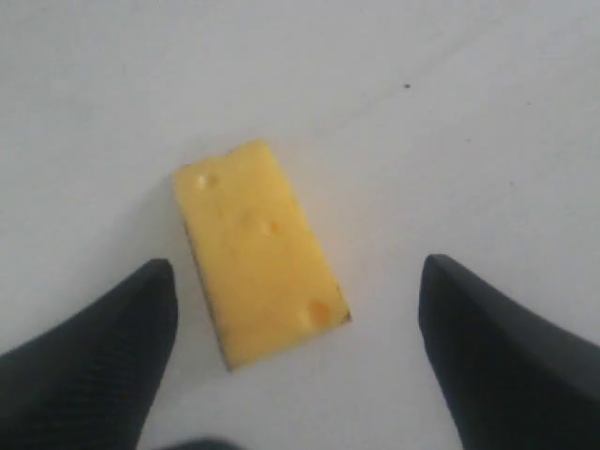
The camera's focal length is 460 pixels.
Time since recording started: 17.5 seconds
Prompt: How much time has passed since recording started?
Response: 17.5 seconds have passed since recording started.

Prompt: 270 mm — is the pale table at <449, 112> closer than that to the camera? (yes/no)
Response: Yes.

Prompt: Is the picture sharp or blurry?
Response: The picture is rather soft and blurry.

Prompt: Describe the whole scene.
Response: A yellow rectangular block with a few round dents lies at an angle on a pale, plain surface. Dark, blurry gripper fingers reach in from the lower left and lower right, with another dark shape at the bottom edge. A few small dark specks are scattered on the surface.

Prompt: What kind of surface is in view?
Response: A plain, pale grey-white surface

